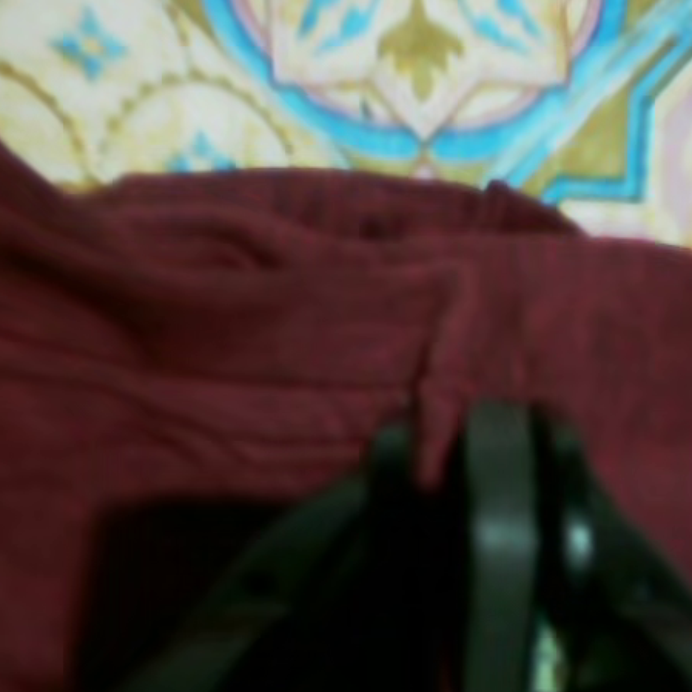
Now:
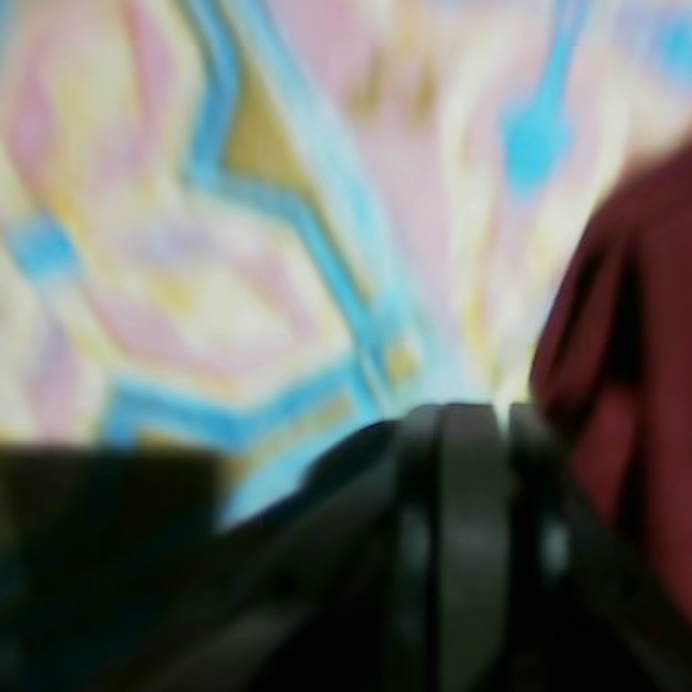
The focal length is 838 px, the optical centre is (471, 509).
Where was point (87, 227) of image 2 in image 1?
out of view
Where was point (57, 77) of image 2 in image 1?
out of view
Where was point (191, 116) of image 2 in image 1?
out of view
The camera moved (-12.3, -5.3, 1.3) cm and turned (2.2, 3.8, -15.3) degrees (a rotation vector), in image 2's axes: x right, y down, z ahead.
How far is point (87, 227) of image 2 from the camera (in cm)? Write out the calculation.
Same point in image 1: out of view, so can't triangulate
Depth ~ 11.5 cm
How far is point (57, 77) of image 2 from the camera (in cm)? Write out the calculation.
Same point in image 1: out of view, so can't triangulate
Depth ~ 11.4 cm
